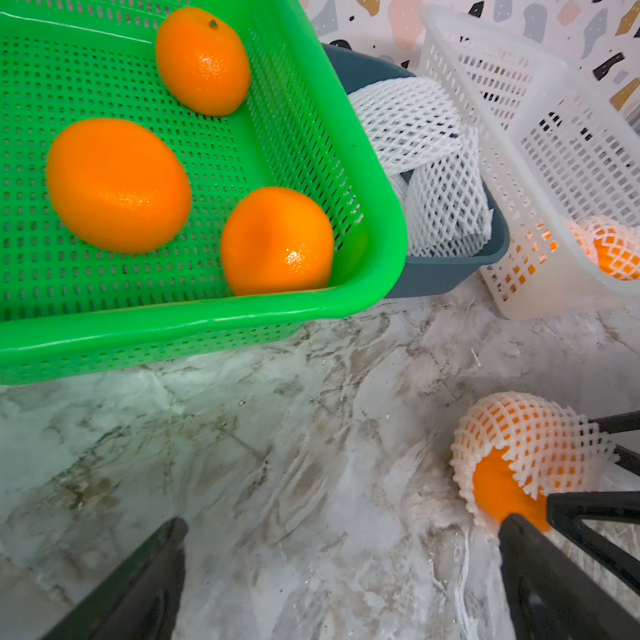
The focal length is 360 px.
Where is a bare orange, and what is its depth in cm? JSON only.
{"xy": [277, 231], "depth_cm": 20.2}
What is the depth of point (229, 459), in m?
0.21
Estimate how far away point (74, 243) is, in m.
0.23
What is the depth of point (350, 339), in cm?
27.3
